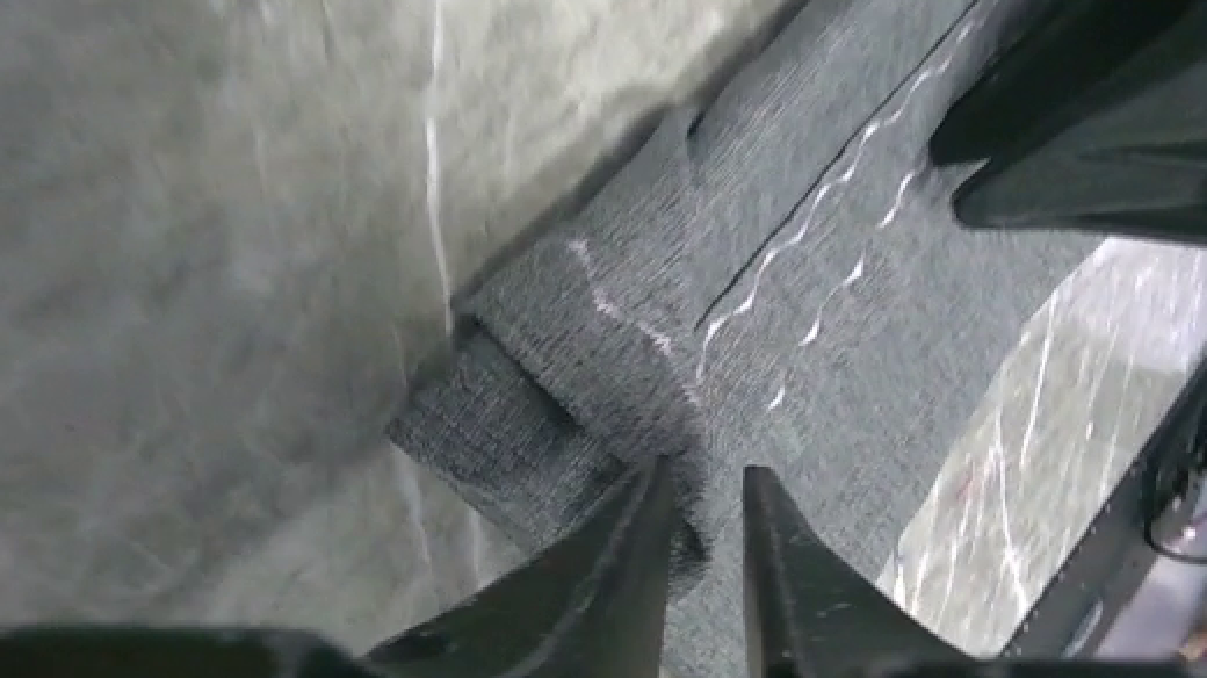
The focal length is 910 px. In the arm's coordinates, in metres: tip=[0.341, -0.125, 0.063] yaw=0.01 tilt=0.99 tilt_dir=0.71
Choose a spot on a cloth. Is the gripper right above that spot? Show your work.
Cloth: pixel (771, 298)
Where the gripper would land: (586, 436)
Error right in the picture ≈ 0.066 m
Error up in the picture ≈ 0.014 m
Picture right, in the arm's axes = (cos(yaw), sin(yaw)) = (cos(0.01), sin(0.01)) = (1.000, 0.010)
Picture up, in the arm's axes = (-sin(yaw), cos(yaw)) = (-0.010, 1.000)
Move = error right × picture right + error up × picture up = 0.066 × (1.000, 0.010) + 0.014 × (-0.010, 1.000) = (0.066, 0.015) m
Target = tip + move = (0.341, -0.125) + (0.066, 0.015) = (0.407, -0.110) m
Distance to move = √(0.066² + 0.015²) = 0.068 m
Lined up (within 0.02 m)? 0.068 ≥ 0.02, so no
